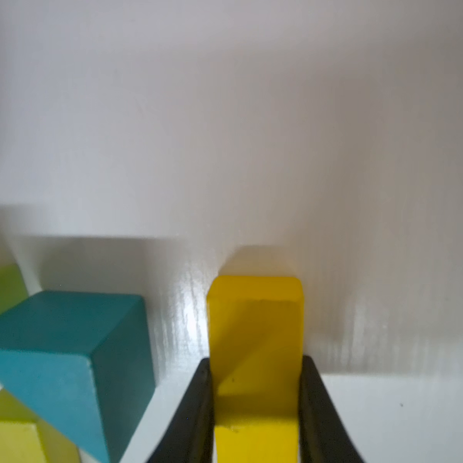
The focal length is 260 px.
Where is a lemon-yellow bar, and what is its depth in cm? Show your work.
Position in the image: (255, 306)
Endpoints: (211, 369), (300, 369)
Size in the image = 300 − 211 = 89 px
True size ≈ 2.8 cm
Distance from the camera = focal length × true size / size in the image = 260 × 2.8 / 89 = 8.2 cm
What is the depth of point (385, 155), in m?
0.082
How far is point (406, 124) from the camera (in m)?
0.079
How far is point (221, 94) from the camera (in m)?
0.079
